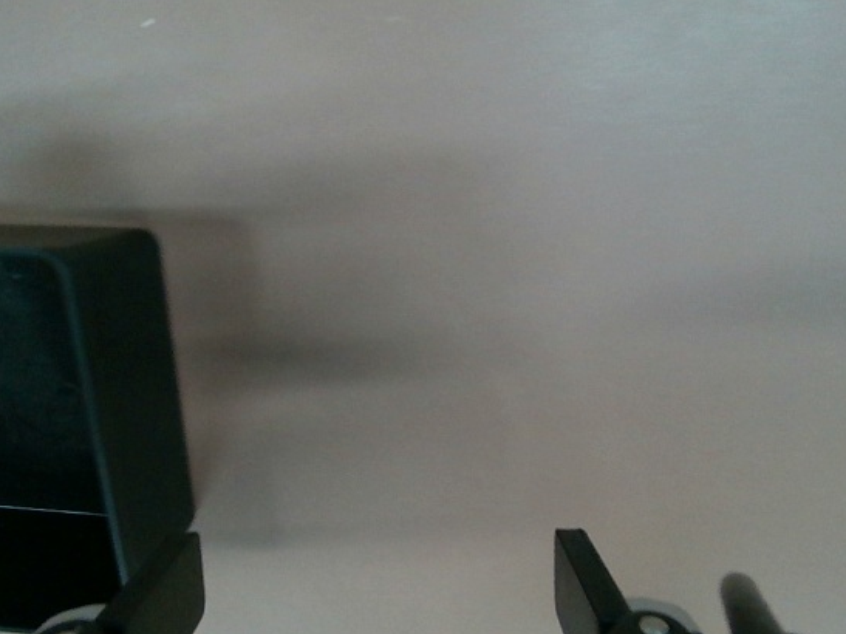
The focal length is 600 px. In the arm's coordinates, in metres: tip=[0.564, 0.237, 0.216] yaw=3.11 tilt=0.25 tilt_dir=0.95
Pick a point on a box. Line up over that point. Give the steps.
Box: pixel (30, 413)
Going straight down, the gripper lands at: (447, 306)
Offset right in the image ≈ -0.281 m
Offset up in the image ≈ -0.077 m
Image right, in the arm's axes = (cos(yaw), sin(yaw)) = (cos(3.11), sin(3.11)) = (-1.000, 0.032)
Image up, in the arm's axes = (-sin(yaw), cos(yaw)) = (-0.032, -1.000)
Move = offset right × image right + offset up × image up = -0.281 × (-1.000, 0.032) + (-0.077) × (-0.032, -1.000) = (0.283, 0.068) m
Goal = tip + move = (0.564, 0.237) + (0.283, 0.068) = (0.847, 0.305) m
Length of the move = √(0.283² + 0.068²) = 0.291 m
Already lined up (within 0.02 m)? 0.291 ≥ 0.02, so no
